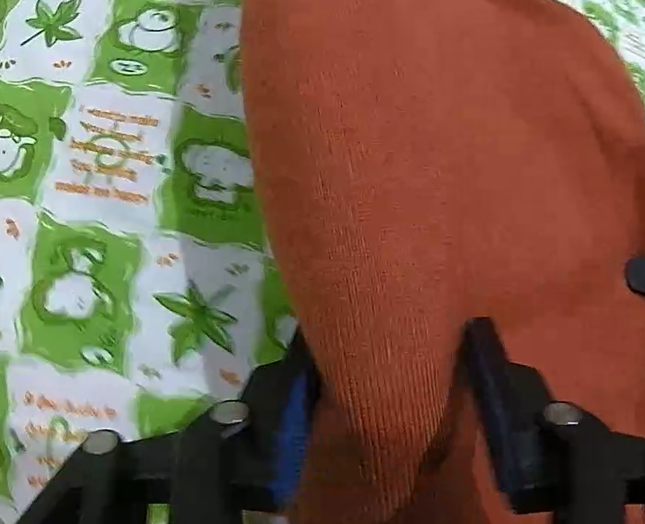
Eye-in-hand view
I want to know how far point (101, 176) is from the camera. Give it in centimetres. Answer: 13.4
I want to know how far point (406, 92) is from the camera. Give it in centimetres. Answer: 12.3
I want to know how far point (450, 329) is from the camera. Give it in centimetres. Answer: 10.9
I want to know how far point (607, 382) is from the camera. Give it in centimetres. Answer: 16.4
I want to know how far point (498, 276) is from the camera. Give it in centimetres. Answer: 15.0
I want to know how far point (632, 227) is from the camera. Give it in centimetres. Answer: 18.9
